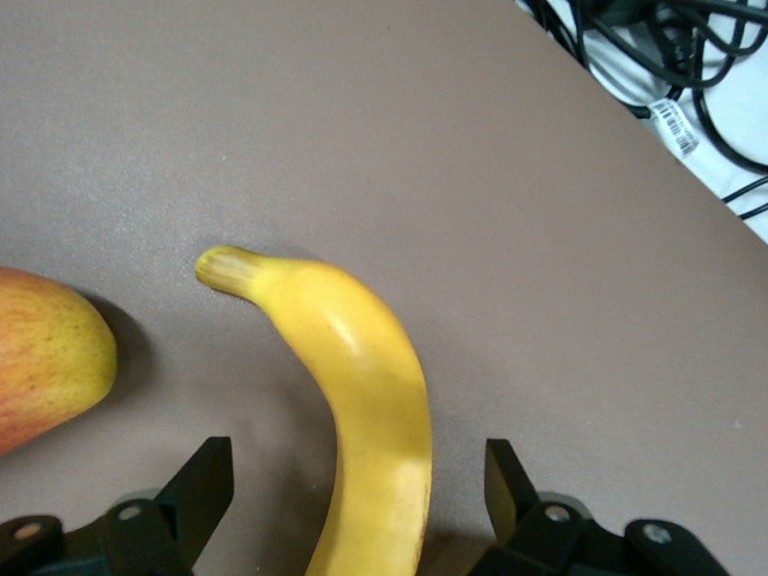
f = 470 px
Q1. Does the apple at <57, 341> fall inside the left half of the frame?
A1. yes

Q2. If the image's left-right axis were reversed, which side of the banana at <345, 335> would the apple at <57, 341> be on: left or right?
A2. right

